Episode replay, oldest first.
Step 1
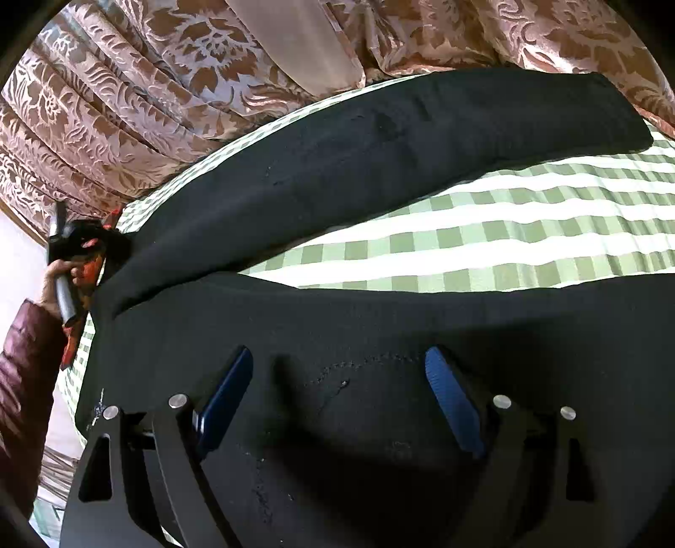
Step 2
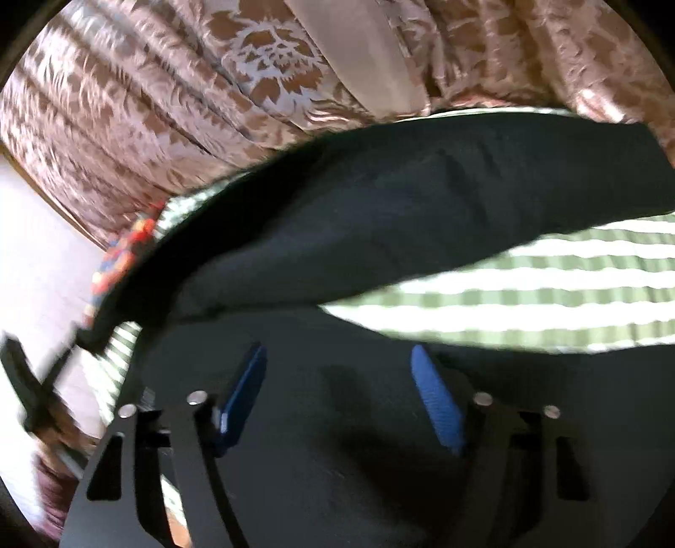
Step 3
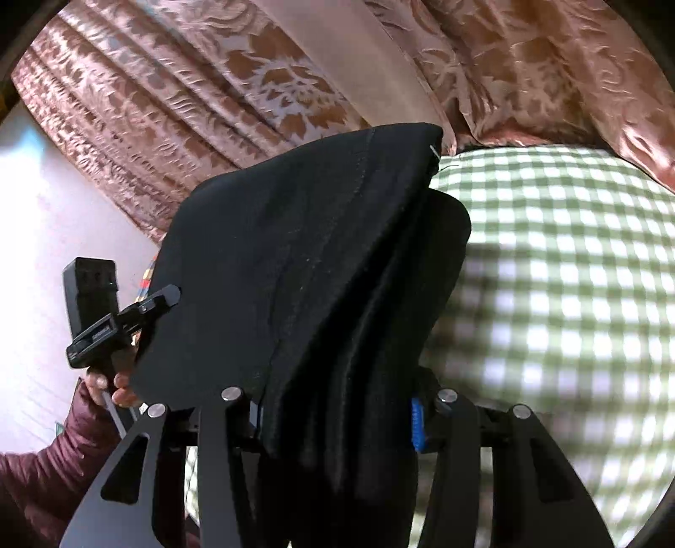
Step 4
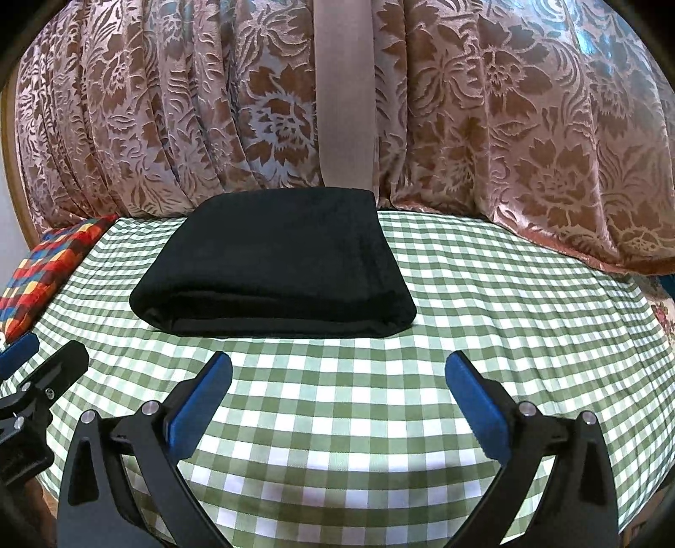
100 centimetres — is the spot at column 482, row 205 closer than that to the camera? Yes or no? yes
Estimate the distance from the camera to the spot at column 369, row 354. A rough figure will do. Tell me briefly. 23 centimetres from the camera.
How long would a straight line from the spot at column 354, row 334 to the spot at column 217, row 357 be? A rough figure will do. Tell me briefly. Best guess: 16 centimetres.
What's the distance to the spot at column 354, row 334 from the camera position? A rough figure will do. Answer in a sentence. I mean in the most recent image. It's 24 centimetres away.
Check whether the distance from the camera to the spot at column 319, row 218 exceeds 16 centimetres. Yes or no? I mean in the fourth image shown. yes
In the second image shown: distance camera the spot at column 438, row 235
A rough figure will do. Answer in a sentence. The spot at column 438, row 235 sits about 17 centimetres away.
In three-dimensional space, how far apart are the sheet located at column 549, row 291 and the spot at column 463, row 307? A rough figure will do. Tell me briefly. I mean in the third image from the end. Estimated: 7 centimetres.
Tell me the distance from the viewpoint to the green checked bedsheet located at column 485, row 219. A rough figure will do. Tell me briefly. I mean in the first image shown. About 14 centimetres.
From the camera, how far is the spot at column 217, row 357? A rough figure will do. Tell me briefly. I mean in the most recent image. 10 centimetres or so.
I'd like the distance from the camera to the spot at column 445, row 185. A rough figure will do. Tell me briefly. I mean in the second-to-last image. 26 centimetres or so.
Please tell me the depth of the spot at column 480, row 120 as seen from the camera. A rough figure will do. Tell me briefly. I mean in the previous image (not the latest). Roughly 24 centimetres.
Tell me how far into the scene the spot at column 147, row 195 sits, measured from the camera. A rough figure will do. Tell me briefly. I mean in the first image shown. Roughly 49 centimetres.
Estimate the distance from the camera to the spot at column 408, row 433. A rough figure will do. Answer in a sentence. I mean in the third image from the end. I'd estimate 12 centimetres.
